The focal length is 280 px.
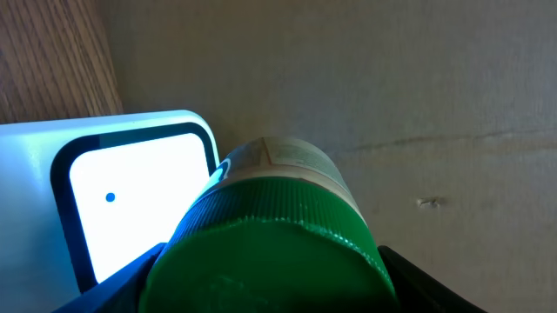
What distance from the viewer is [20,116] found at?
0.155 metres

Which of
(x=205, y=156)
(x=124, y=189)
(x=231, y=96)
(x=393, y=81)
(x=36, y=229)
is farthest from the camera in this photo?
(x=231, y=96)

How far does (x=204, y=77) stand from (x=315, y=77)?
89 mm

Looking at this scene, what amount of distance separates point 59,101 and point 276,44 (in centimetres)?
14.9

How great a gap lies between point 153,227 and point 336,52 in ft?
0.530

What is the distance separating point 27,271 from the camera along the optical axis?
0.323ft

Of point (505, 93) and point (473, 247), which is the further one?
point (473, 247)

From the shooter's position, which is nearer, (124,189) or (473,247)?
(124,189)

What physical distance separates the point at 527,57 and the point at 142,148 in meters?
0.231

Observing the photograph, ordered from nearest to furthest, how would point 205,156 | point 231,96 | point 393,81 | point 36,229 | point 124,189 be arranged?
point 36,229, point 124,189, point 205,156, point 393,81, point 231,96

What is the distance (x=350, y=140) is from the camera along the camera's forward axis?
0.207 meters

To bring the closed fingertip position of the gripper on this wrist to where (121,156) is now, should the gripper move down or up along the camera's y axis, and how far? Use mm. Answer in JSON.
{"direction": "up", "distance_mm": 35}

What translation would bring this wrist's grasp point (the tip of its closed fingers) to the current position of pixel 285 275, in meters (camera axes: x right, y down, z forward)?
(0.003, -0.007, -0.029)

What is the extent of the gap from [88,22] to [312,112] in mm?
179

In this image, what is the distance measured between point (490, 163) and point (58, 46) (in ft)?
0.970

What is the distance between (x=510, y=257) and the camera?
0.195m

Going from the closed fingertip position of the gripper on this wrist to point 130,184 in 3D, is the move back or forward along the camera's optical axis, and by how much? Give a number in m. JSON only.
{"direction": "forward", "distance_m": 0.036}

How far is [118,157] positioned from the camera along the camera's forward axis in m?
0.127

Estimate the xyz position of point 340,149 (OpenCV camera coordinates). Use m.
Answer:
(0.048, -0.005, 0.210)

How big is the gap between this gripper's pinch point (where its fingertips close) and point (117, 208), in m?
0.078

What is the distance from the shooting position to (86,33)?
20.4 centimetres

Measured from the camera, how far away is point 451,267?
206 millimetres

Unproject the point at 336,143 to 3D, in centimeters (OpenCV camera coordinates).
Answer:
(4.5, -0.9, 21.0)

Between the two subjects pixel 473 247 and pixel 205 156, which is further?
pixel 473 247

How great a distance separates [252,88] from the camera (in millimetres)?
218

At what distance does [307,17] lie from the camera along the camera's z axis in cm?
20.0

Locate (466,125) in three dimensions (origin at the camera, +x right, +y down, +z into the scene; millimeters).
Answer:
(127, -20, 188)
